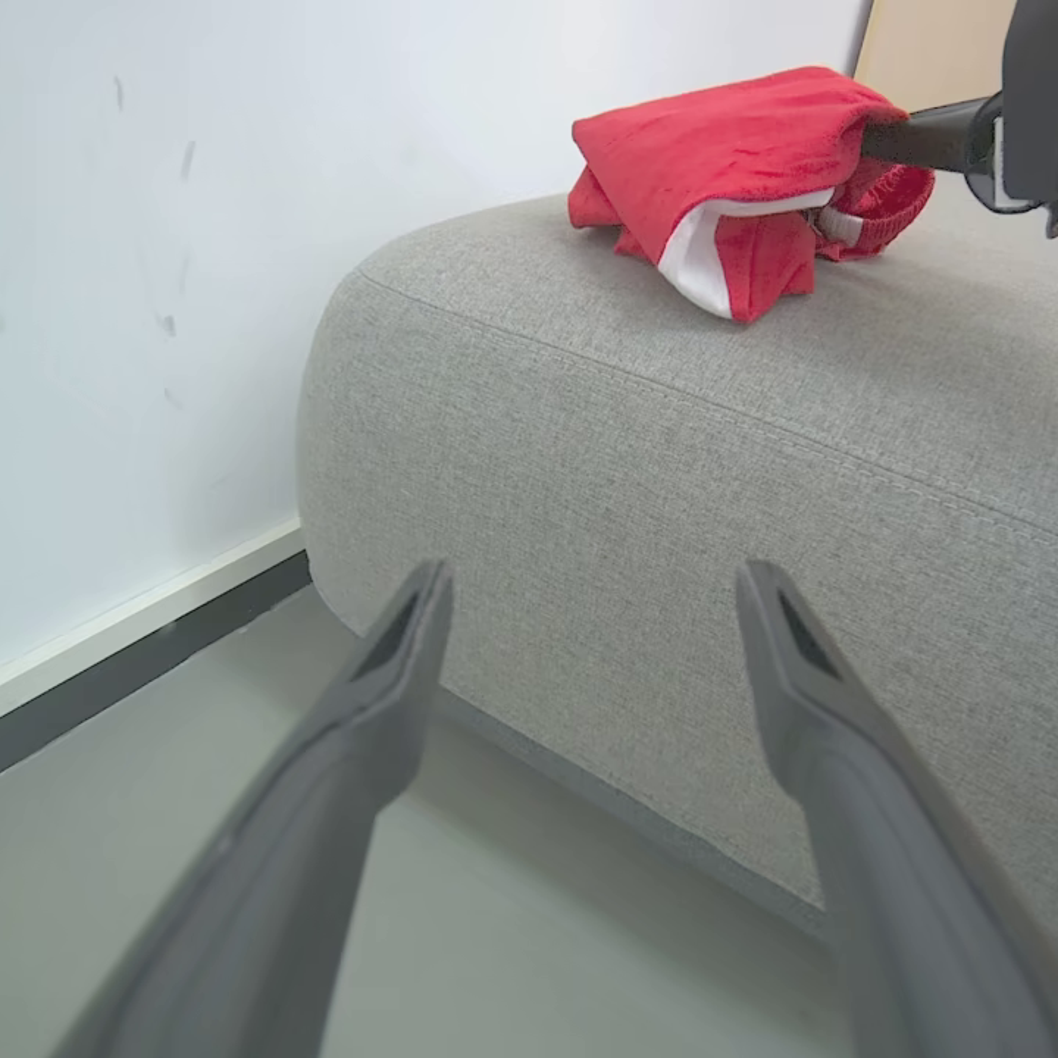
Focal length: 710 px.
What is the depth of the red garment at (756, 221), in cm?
29.5
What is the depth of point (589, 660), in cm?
34.8
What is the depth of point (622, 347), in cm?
31.8
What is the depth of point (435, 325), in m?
0.348
